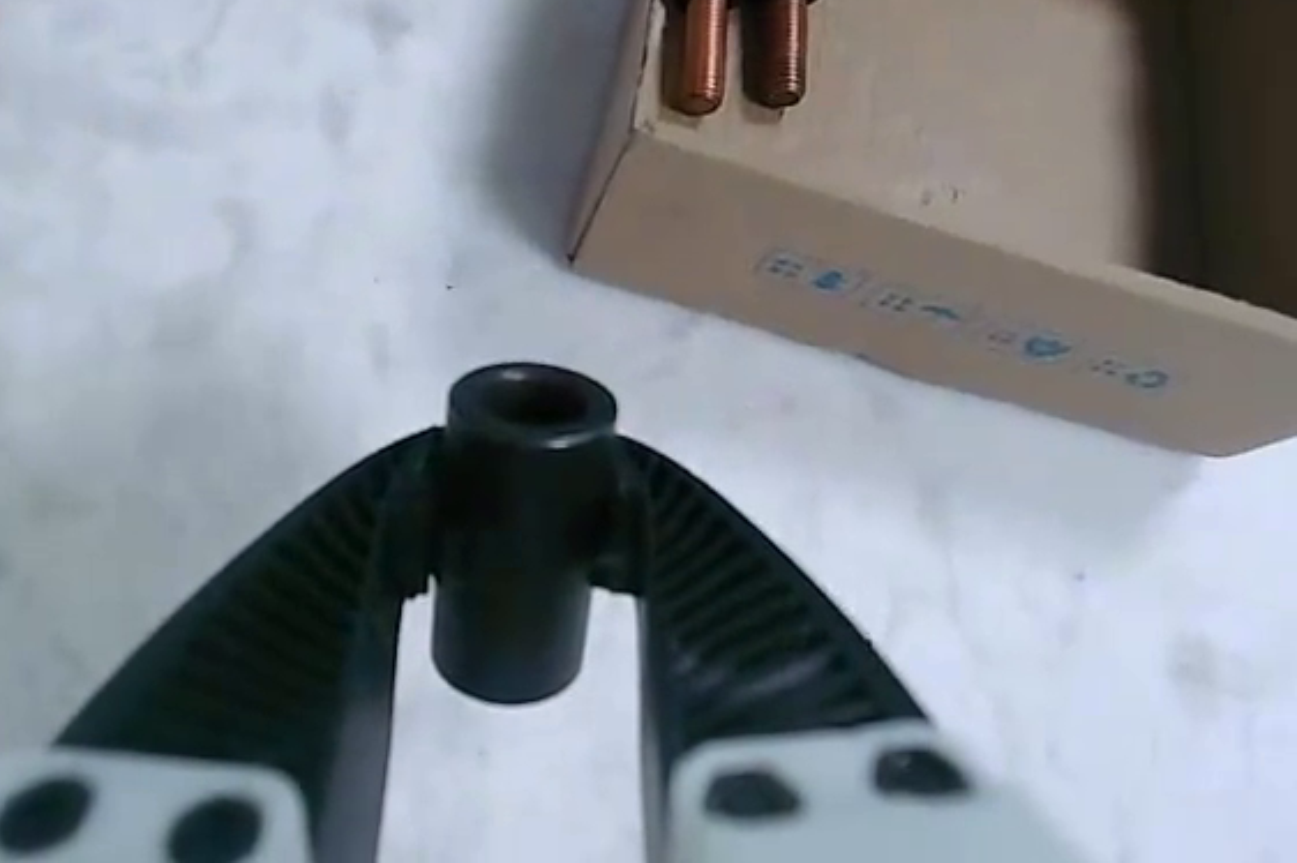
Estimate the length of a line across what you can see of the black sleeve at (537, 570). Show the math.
Real size ≈ 4.3 cm
Opposite edges: (534, 703), (543, 366)
Apparent size = sqrt((543 - 534)^2 + (703 - 366)^2) = 337 px
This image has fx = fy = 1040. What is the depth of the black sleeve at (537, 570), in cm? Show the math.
Depth = focal length * real size / apparent size = 1040 * 4.3 / 337 = 13.3 cm
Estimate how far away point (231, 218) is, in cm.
20.6
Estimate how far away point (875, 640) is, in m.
0.197
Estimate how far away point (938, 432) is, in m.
0.219
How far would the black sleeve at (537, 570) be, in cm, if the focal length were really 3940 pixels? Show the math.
Depth = focal length * real size / apparent size = 3940 * 4.3 / 337 = 50.3 cm
